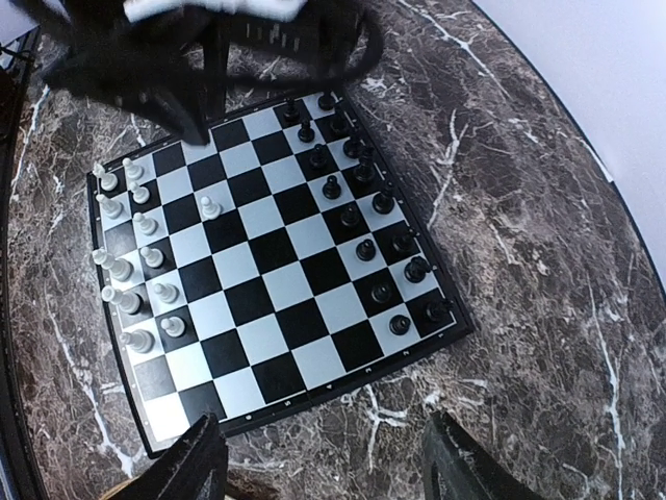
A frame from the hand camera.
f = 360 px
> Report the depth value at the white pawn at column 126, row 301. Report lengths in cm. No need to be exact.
Around 26 centimetres.
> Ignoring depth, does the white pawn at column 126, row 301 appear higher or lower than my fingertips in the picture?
Higher.
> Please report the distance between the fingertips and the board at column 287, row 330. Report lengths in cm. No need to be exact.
Around 17 centimetres.
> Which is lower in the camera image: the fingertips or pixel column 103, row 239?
The fingertips.
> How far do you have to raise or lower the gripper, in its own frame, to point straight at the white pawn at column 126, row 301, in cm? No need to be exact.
Down by 6 centimetres.
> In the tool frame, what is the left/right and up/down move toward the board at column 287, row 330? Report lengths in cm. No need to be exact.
Left by 3 centimetres / down by 8 centimetres.
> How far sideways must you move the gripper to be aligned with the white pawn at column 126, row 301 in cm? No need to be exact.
Left by 16 centimetres.
